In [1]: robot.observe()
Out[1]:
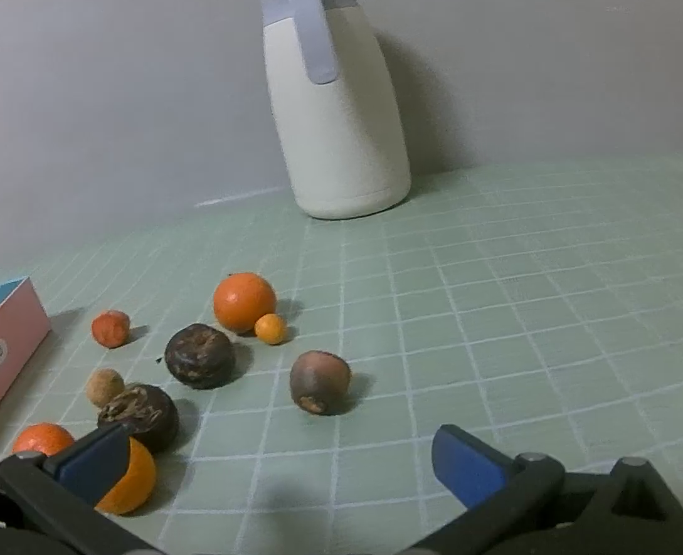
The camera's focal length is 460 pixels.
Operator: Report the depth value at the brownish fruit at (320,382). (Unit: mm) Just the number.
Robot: 222
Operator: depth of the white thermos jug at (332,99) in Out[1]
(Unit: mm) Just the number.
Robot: 420
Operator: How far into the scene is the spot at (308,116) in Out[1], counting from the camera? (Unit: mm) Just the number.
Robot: 434
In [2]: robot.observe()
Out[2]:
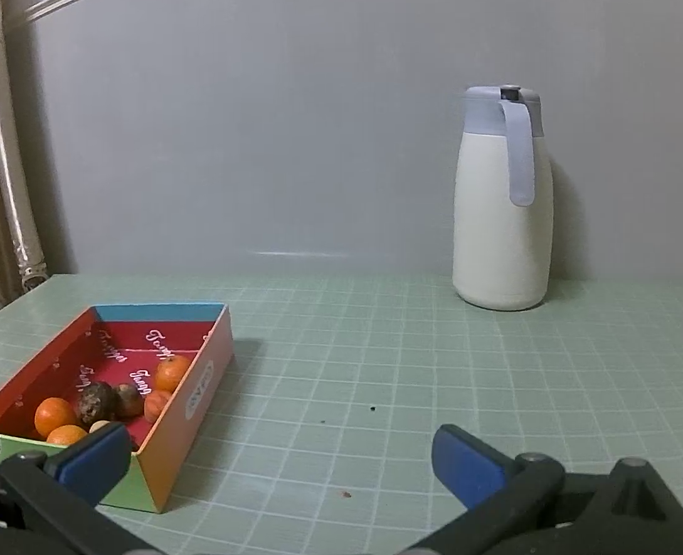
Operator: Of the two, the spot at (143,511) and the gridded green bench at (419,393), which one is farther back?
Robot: gridded green bench at (419,393)
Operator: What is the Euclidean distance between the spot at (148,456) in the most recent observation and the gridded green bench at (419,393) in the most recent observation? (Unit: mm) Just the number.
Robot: 244
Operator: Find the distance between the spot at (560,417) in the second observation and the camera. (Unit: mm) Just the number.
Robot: 363
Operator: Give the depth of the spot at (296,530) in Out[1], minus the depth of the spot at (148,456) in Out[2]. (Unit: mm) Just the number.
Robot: -100
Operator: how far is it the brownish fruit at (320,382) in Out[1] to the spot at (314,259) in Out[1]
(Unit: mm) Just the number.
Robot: 198
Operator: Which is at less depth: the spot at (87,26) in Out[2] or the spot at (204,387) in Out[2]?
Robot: spot at (204,387) in Out[2]
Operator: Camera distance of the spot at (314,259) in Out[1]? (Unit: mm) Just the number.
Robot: 408
